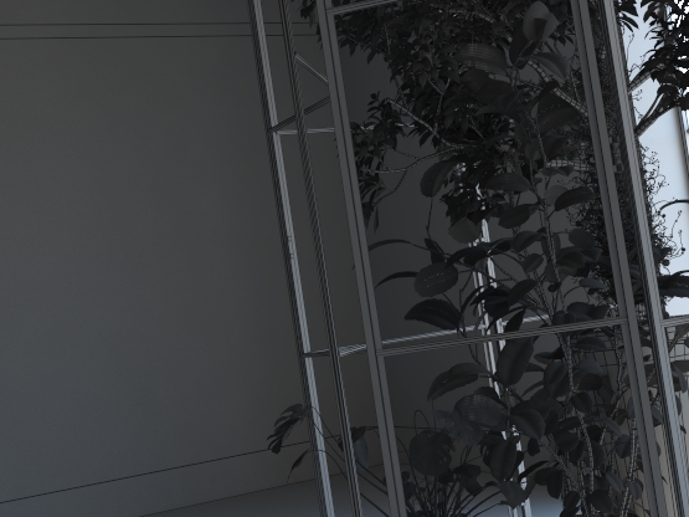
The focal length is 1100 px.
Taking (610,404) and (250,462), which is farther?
(250,462)

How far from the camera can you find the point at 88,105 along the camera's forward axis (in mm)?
8609

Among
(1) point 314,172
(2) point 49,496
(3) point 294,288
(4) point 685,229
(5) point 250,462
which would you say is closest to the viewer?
(3) point 294,288

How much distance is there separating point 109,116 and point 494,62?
235 inches

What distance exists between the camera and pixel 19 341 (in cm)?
815

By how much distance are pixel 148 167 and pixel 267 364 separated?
188 centimetres

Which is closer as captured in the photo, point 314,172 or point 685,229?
point 685,229

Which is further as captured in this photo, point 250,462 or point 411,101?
point 250,462

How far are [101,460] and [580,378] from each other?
5.18 meters

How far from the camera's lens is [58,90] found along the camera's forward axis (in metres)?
8.52

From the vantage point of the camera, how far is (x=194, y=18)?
9.12m

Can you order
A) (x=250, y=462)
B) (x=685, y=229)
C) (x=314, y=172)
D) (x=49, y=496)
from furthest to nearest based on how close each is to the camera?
(x=314, y=172) → (x=250, y=462) → (x=49, y=496) → (x=685, y=229)

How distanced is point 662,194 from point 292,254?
7.92ft

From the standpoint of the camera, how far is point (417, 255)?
8754 mm

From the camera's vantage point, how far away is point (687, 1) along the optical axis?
13.2 ft

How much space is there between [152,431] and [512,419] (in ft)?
18.5

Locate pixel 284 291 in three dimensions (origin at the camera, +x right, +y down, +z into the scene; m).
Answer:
(-0.50, 0.28, 9.22)

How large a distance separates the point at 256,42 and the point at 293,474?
4.58m

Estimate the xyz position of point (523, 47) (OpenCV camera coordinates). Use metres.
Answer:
(0.51, -0.60, 3.17)

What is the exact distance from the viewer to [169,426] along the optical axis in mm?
8610

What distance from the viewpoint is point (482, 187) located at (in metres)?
4.10

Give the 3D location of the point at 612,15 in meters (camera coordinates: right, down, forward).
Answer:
(0.81, -0.74, 3.39)

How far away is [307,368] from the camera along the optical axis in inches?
214
